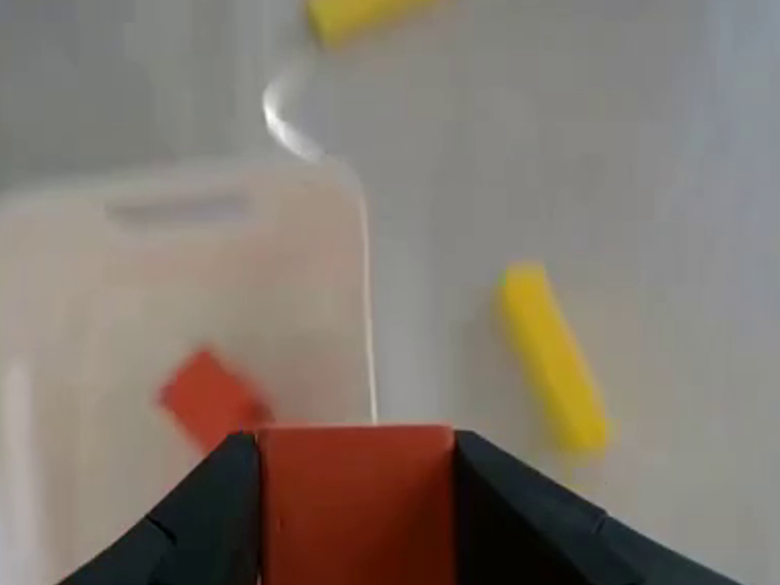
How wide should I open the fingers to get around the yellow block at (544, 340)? 2.1 cm
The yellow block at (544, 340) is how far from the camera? 25.0 cm
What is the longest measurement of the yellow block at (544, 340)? 7.5 cm
